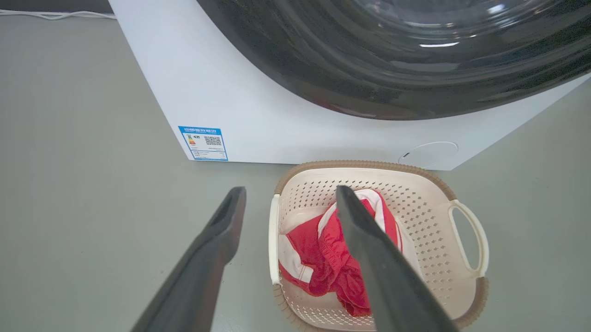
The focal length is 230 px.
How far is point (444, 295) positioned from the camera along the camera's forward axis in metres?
0.34

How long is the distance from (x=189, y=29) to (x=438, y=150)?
0.46 metres

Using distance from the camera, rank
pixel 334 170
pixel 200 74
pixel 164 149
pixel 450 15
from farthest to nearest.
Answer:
pixel 164 149, pixel 334 170, pixel 200 74, pixel 450 15

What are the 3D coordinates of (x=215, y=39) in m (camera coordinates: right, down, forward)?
(-0.083, -0.128, 0.240)

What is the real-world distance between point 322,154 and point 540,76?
0.31 meters

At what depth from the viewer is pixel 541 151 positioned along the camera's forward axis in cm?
60.6

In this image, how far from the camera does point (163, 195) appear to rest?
1.457 ft

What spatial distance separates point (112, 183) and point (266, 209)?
312 mm

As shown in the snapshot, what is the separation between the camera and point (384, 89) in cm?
26.5

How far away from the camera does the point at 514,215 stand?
50.2 cm

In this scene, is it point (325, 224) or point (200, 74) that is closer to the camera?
point (200, 74)

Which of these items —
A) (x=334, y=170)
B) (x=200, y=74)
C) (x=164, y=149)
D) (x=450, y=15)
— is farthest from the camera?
(x=164, y=149)

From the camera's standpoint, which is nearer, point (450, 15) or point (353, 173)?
point (450, 15)

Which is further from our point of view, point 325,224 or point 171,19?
point 325,224

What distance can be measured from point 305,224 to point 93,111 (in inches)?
21.79

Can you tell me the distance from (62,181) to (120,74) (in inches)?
12.01

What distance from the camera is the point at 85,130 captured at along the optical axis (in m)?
0.49

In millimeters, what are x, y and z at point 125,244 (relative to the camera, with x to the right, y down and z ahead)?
(-300, 152, 396)

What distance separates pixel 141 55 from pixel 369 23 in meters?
0.25

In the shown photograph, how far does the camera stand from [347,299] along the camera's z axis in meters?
0.33

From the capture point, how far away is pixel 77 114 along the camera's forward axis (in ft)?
1.68

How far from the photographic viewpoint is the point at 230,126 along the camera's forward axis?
37.2 cm

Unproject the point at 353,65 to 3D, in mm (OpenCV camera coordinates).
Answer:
(65, -102, 244)
